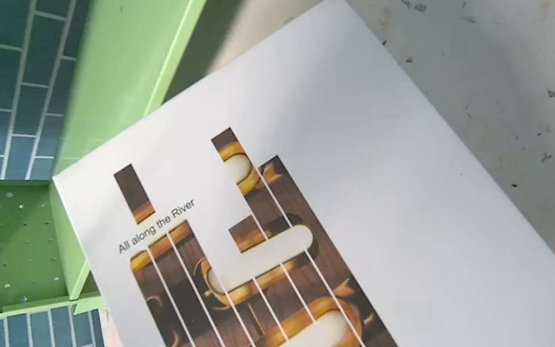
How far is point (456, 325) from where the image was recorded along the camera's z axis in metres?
0.153

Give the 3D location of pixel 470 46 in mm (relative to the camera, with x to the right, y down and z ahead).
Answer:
(121, -74, 260)

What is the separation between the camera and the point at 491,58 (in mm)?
251

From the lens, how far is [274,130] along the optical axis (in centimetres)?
19.3

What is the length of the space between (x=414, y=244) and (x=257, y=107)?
95 mm

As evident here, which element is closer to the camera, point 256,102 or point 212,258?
point 212,258

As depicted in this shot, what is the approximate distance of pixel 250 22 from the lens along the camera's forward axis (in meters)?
0.428

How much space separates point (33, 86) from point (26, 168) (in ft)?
0.760

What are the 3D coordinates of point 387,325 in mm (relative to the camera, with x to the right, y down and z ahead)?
(43, 57, 155)

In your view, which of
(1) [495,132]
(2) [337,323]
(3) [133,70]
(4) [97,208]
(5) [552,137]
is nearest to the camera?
(2) [337,323]

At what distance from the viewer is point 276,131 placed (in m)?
0.192

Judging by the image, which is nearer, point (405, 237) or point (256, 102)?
point (405, 237)

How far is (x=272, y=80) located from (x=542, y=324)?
5.93 inches

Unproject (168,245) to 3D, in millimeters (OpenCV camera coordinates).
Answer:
(-51, 32, 177)

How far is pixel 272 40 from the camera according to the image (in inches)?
8.34

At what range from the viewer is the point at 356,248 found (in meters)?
0.168

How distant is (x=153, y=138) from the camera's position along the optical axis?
19.7 centimetres

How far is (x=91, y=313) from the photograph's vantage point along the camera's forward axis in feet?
2.860

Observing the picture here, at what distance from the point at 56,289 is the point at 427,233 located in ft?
1.789

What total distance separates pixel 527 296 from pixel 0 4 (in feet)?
1.864

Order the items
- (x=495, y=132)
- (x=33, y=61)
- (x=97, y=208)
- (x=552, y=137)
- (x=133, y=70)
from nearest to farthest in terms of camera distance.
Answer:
1. (x=97, y=208)
2. (x=552, y=137)
3. (x=495, y=132)
4. (x=133, y=70)
5. (x=33, y=61)

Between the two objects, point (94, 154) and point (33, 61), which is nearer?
point (94, 154)

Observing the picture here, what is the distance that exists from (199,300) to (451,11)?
0.235 m
